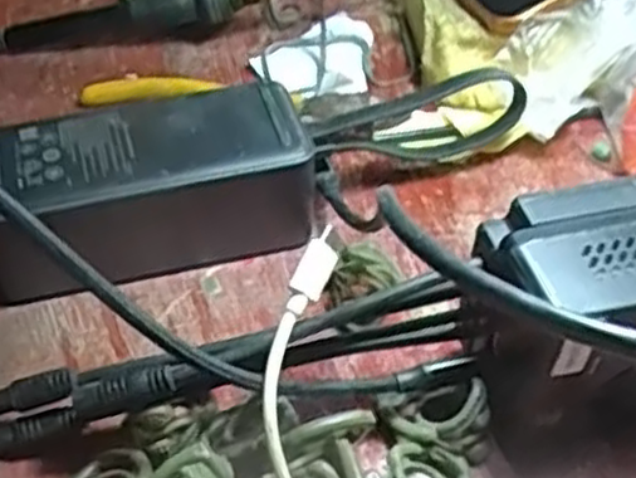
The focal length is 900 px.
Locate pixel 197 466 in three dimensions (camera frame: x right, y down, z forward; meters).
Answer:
(-0.036, 0.069, 0.268)

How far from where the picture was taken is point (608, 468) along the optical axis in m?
0.310

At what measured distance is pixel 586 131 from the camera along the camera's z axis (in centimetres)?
44.0

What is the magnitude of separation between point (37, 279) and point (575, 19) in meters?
0.262

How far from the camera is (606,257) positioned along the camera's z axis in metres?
0.275

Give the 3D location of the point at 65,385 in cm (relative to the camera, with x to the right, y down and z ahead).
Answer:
(-8.6, 5.0, 30.2)

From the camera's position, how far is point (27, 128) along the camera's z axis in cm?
35.9

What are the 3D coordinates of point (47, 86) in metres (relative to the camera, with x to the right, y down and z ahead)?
(-0.146, -0.082, 0.476)

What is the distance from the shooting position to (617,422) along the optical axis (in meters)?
0.312

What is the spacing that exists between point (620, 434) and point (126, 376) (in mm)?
168

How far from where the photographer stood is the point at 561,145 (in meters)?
0.433

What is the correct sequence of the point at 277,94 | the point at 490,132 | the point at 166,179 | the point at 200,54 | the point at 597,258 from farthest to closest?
the point at 200,54, the point at 490,132, the point at 277,94, the point at 166,179, the point at 597,258

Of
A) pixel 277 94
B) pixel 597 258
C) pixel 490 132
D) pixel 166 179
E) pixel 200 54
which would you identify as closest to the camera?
pixel 597 258

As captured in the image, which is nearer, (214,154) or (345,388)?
(345,388)

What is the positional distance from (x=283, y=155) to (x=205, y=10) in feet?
0.542

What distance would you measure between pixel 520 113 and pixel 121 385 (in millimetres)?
221

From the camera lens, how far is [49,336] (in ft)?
1.137

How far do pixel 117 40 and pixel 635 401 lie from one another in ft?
1.073

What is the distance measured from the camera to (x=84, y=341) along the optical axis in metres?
0.345

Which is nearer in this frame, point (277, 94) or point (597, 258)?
point (597, 258)

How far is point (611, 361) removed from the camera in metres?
0.284

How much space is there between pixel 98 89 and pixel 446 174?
0.177 meters

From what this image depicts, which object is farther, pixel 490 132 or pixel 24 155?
pixel 490 132
